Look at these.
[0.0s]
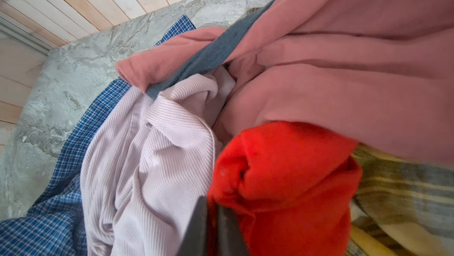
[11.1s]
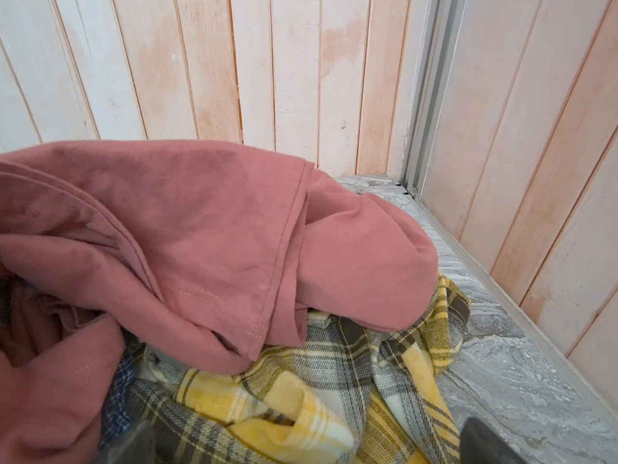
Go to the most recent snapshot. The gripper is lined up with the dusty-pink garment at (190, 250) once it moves 6.2 cm left and 1.0 cm up.
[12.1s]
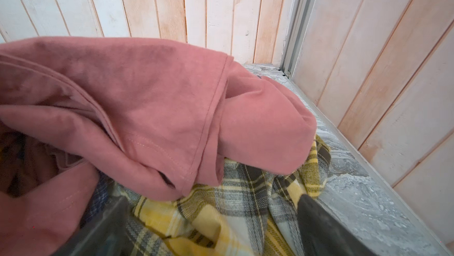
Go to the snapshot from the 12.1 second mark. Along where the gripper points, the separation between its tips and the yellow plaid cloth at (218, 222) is 1.6 cm.
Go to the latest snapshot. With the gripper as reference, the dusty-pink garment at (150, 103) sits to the left.
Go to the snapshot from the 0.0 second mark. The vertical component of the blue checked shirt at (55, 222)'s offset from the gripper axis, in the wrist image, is 12.3 cm down.
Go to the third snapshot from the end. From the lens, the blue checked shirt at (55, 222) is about 20.7 cm away.
